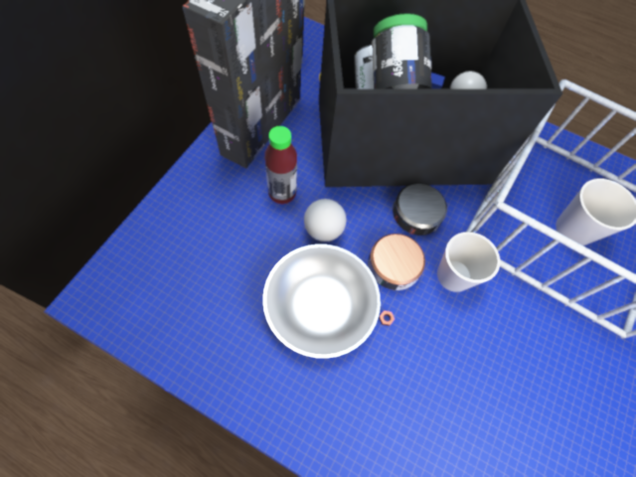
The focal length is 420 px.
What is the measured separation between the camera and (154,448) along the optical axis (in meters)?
1.074

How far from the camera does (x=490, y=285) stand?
0.669 meters

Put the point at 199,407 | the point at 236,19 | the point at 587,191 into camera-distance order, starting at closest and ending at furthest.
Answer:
1. the point at 236,19
2. the point at 199,407
3. the point at 587,191

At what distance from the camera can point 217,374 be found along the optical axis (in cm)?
58.8

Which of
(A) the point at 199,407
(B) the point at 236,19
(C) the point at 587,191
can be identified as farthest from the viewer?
(C) the point at 587,191

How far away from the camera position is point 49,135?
73.1 centimetres

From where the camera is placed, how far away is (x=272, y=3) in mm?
555

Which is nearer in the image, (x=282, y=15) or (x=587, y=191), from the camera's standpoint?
(x=282, y=15)

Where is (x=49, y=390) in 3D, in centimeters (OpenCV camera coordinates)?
(-71.6, 40.3, 111.8)

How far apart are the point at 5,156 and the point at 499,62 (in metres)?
0.820

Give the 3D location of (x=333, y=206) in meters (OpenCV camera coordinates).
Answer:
(0.024, -0.049, 0.641)

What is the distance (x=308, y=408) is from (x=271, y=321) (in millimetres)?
129

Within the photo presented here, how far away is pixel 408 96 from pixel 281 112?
0.286m

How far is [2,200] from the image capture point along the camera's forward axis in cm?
70.9

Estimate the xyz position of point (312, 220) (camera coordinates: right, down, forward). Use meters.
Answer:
(-0.008, -0.028, 0.638)

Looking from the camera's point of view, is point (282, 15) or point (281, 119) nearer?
point (282, 15)

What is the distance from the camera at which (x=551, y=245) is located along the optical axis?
1.894 feet

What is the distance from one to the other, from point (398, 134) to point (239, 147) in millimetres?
257

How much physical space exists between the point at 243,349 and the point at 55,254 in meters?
0.539

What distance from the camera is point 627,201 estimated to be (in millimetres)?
655

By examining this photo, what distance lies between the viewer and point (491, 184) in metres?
0.752

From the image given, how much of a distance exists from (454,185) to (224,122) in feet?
1.343
